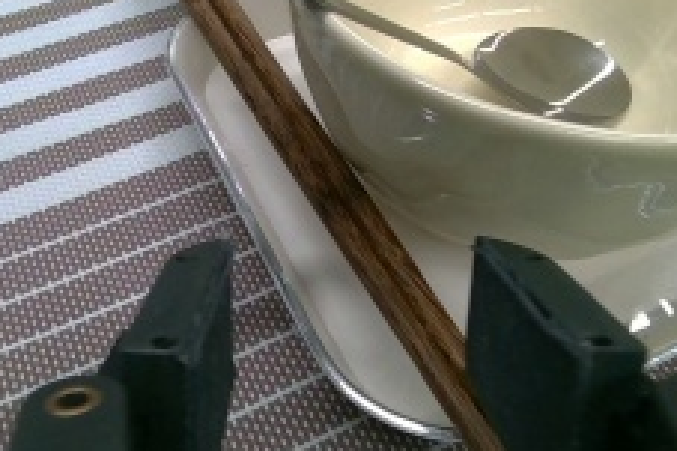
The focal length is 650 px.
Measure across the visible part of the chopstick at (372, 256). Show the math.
Physical size ≈ 1.1 cm
Endpoints: (357, 267), (399, 239)
Size in pixels = sqrt((399 - 357)^2 + (267 - 239)^2) = 50 px
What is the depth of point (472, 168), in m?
0.112
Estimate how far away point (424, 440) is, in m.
0.136
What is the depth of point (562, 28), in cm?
18.5
